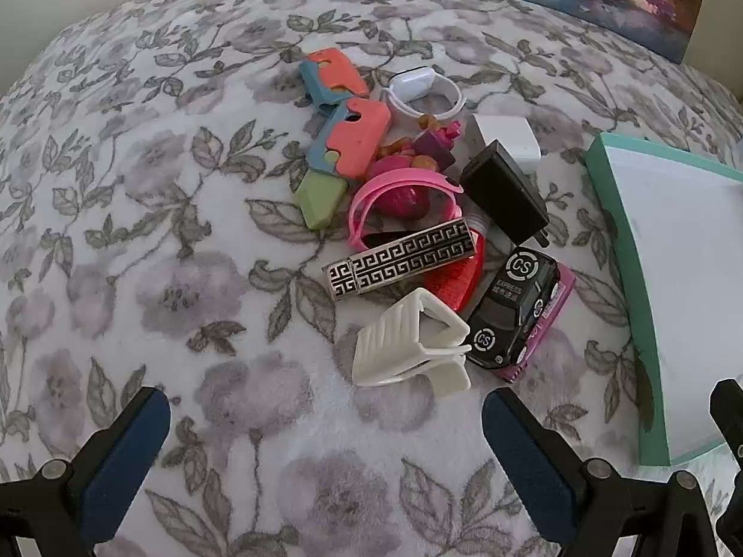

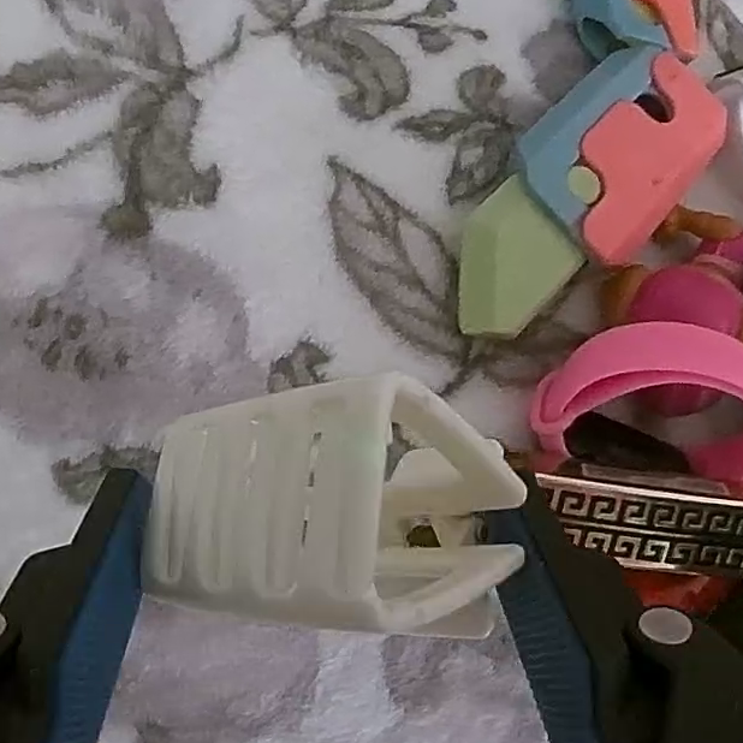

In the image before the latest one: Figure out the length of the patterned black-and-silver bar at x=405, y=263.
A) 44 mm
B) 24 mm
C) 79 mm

C)

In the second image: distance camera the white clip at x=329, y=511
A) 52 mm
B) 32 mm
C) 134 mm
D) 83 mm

D)

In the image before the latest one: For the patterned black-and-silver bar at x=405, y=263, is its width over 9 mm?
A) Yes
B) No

A)

